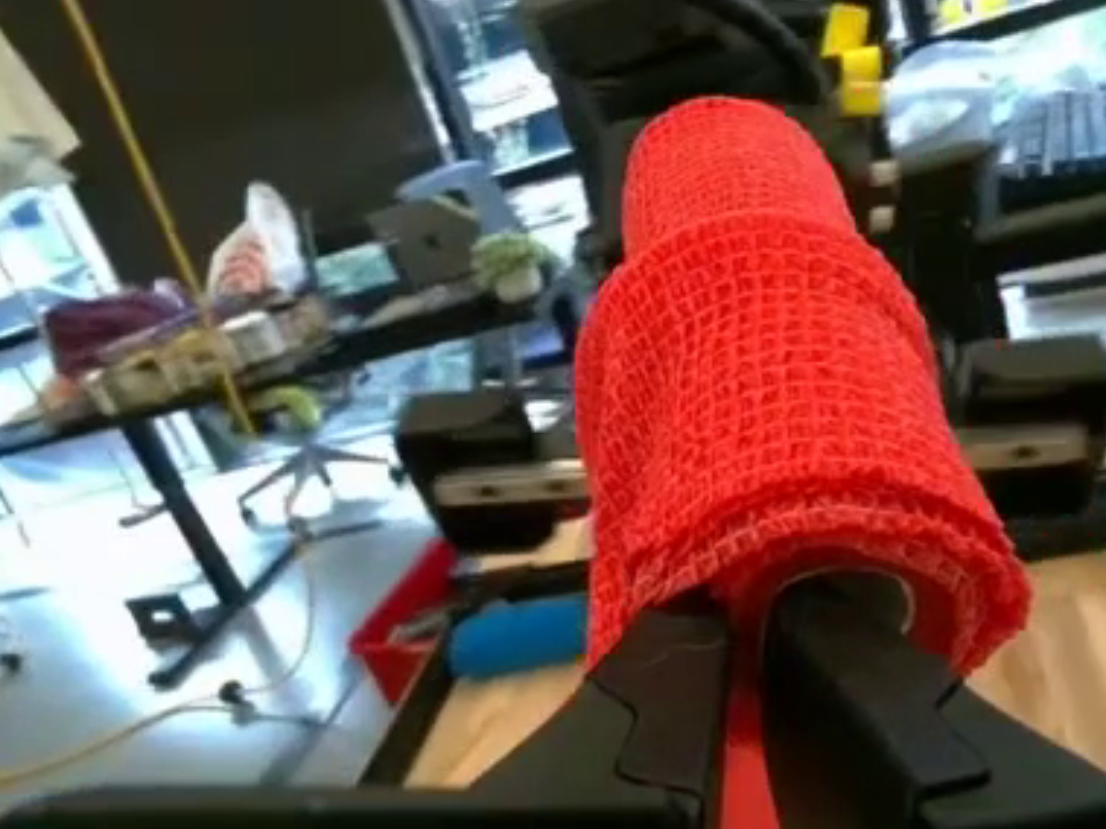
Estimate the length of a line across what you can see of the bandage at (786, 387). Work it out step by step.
Actual span ≈ 4.9 cm
Edge pixels: (576, 399), (934, 379)
Apparent span = sqrt((934 - 576)^2 + (399 - 379)^2) = 359 px
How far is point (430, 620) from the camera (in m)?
2.20
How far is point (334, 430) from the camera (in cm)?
356.4
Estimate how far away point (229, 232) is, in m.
3.36
